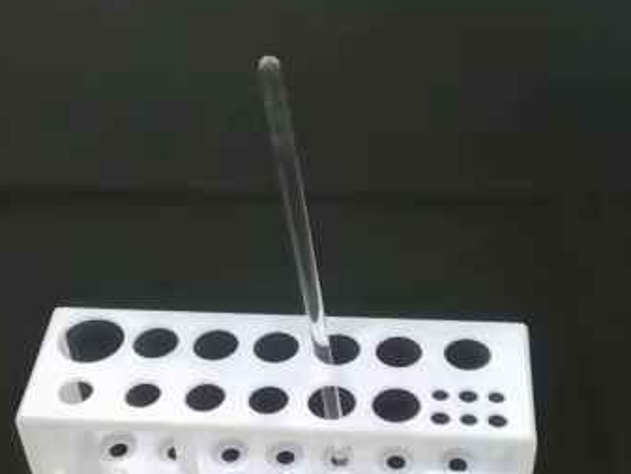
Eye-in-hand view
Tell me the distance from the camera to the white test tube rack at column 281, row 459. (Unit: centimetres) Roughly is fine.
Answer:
~53 cm
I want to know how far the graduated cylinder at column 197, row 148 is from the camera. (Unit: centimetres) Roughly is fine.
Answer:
not visible
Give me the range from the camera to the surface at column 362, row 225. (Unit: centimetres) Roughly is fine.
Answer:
~73 cm
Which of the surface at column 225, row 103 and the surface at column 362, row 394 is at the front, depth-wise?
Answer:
the surface at column 362, row 394
